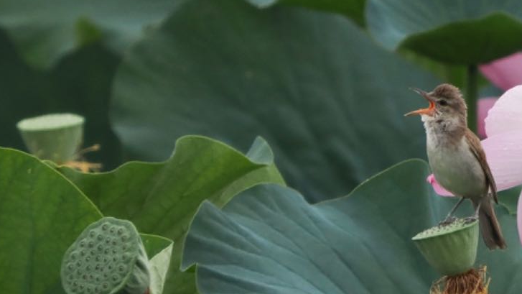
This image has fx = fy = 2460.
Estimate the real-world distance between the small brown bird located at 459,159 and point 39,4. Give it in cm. about 141.3 centimetres
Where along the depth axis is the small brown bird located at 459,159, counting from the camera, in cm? about 201.1 centimetres
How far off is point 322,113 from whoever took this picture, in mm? about 2847 millimetres
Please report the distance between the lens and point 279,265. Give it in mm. about 2323 millimetres
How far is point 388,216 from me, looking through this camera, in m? about 2.478 metres
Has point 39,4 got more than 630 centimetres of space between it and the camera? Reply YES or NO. NO
